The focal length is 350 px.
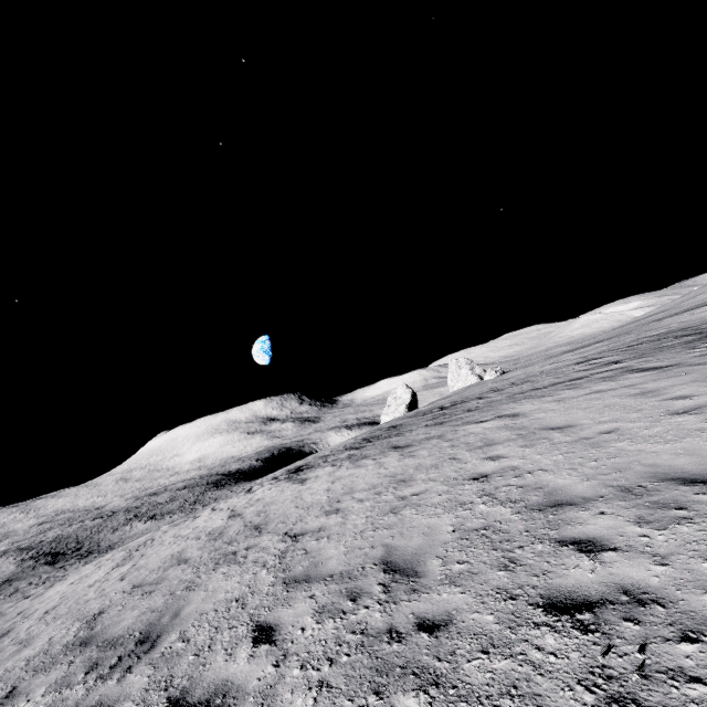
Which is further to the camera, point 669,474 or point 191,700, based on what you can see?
point 669,474

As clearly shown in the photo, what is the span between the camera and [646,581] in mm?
3291

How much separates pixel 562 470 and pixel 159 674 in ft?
22.1

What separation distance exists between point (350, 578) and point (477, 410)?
38.0ft

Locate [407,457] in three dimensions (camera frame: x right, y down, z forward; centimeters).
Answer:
(171, 332, 1126)

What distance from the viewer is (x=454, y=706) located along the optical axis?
108 inches

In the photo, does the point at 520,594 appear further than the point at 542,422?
No

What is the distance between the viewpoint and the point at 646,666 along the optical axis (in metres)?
2.54

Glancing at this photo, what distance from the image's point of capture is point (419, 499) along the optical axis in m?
7.38

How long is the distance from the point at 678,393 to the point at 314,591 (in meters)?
8.78

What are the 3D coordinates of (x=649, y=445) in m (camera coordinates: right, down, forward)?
(5.05, 1.57, 6.04)

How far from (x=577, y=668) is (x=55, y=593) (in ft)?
51.8

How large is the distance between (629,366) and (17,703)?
17466 millimetres

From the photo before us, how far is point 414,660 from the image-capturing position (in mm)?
3324

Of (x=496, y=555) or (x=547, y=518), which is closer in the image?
(x=496, y=555)

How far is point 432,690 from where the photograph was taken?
9.66 ft

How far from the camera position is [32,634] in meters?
7.77

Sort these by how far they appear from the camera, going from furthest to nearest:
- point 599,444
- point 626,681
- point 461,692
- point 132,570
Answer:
point 132,570, point 599,444, point 461,692, point 626,681

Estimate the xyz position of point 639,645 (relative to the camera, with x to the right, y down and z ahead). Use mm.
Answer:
(2195, 2246, 2717)

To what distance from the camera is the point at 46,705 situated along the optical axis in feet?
15.2

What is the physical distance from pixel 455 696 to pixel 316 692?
4.48 ft

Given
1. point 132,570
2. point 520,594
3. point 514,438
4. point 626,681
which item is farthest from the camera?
point 132,570

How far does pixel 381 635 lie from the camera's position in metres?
3.80
